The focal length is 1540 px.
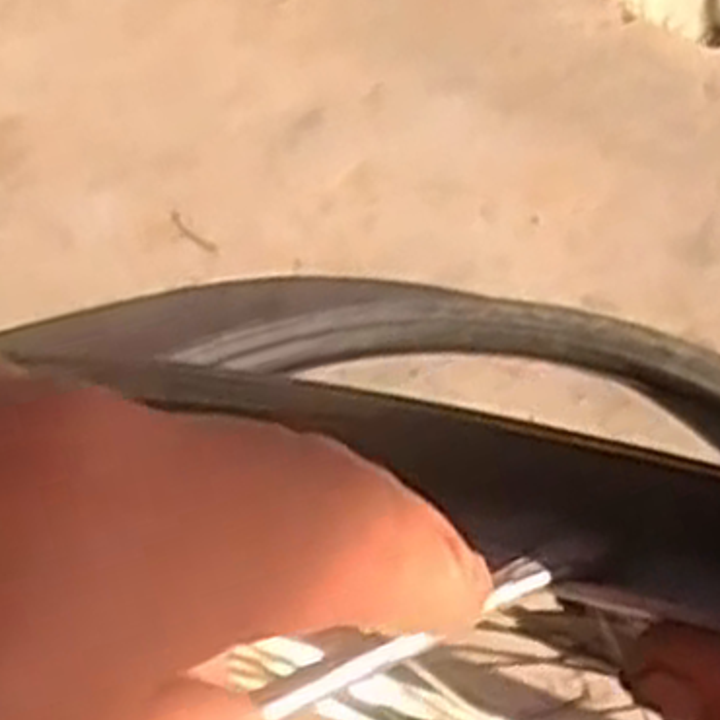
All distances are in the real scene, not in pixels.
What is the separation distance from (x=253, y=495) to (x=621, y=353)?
77.5cm

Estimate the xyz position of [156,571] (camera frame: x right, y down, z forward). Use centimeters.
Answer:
(-1.9, 2.0, 14.8)

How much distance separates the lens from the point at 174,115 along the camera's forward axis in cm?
109.2

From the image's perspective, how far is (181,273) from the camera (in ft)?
3.307

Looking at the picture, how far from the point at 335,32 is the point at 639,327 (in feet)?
1.215

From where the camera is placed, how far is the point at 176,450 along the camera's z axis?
5.90 inches

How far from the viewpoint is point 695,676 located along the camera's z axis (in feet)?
0.756

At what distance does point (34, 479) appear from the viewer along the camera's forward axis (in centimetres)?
13.8

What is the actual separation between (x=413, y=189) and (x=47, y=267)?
0.794 feet

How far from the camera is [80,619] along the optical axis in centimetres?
14.1

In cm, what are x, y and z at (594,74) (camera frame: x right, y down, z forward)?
(17.4, -21.2, 112.9)

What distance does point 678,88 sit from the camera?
3.727ft

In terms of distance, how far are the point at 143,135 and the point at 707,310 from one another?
40.8cm

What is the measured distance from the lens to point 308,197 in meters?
1.021

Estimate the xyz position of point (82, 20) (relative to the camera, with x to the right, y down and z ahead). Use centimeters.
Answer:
(-20.4, -25.3, 118.0)

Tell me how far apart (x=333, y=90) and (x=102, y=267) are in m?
0.214

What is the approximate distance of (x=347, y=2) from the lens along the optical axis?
119.4 centimetres
